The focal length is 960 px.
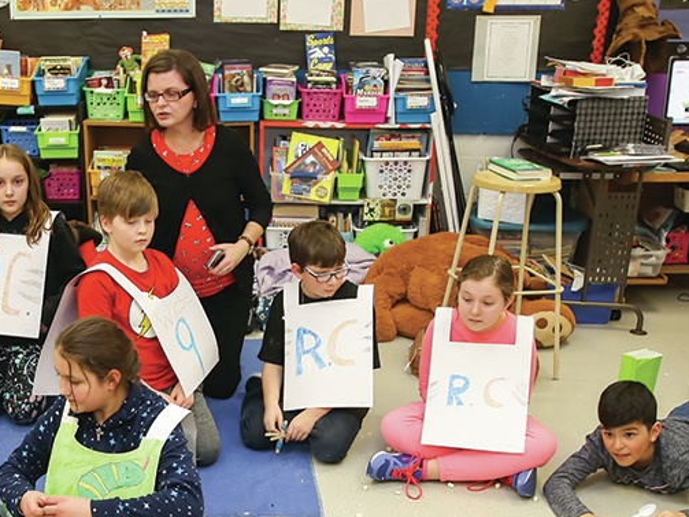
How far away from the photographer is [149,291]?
3081mm

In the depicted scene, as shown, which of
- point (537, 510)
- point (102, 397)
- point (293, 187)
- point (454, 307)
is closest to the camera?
point (102, 397)

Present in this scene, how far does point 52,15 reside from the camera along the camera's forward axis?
510 centimetres

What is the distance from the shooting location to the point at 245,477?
319 centimetres

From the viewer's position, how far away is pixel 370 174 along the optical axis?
5096mm

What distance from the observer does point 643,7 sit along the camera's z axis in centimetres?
519

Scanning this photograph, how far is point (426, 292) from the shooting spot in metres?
4.54

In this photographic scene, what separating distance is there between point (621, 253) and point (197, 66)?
2368 mm

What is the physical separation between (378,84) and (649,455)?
2.47 metres

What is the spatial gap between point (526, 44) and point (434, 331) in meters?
2.46

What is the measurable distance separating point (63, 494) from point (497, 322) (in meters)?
1.65

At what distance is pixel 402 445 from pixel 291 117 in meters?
2.20

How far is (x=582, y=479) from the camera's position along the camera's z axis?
3.20 m

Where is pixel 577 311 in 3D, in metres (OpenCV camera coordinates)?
(1.12, 0.28, 4.95)

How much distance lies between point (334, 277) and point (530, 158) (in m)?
2.06

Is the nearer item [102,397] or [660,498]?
[102,397]

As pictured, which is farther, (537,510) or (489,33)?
(489,33)

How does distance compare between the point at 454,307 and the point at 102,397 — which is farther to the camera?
the point at 454,307

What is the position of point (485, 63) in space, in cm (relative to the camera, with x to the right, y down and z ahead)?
(70, -100, 533)

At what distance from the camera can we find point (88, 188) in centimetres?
506

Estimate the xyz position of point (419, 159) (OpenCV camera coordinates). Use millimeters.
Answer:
(355, -487, 5090)

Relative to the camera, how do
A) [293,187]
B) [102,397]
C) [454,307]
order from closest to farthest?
1. [102,397]
2. [454,307]
3. [293,187]

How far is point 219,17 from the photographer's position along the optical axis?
5.17 m
